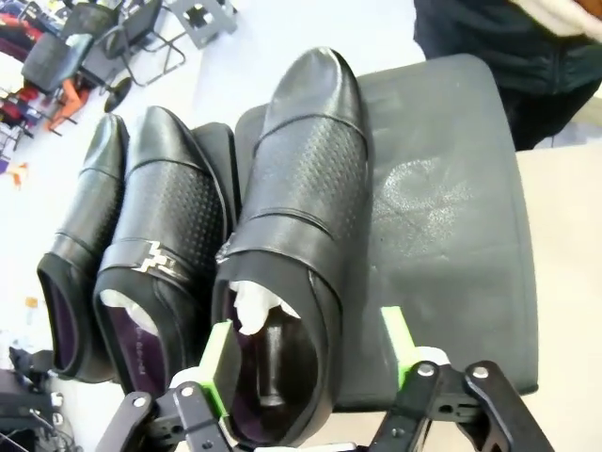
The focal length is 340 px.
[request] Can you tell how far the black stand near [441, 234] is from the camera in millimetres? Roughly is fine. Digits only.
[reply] 222
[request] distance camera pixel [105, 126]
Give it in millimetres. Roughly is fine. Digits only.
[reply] 307
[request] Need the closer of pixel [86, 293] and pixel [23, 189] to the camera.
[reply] pixel [86, 293]
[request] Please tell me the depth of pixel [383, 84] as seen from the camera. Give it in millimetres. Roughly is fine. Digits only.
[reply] 237
